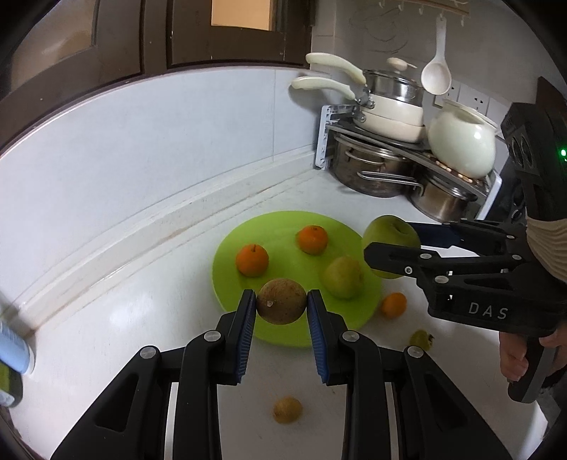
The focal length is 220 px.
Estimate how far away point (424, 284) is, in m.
0.096
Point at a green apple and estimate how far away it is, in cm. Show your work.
Pixel: (342, 277)
Opposite edges: (334, 296), (353, 258)
Span in pixels = √((353 − 334)² + (296 − 258)²) = 42 px
True span ≈ 4.8 cm
Distance from the camera = focal length × true span / span in pixels = 220 × 4.8 / 42 = 25.1 cm
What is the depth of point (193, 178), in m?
0.324
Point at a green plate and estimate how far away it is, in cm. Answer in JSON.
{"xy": [283, 226], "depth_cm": 33.8}
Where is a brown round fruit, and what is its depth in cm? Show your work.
Pixel: (281, 301)
Opposite edges: (281, 278), (281, 325)
Span in pixels = 325 − 278 = 47 px
True span ≈ 2.6 cm
Distance from the camera = focal length × true span / span in pixels = 220 × 2.6 / 47 = 12.2 cm
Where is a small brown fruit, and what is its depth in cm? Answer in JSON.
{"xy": [287, 409], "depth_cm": 14.7}
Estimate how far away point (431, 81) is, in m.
0.281
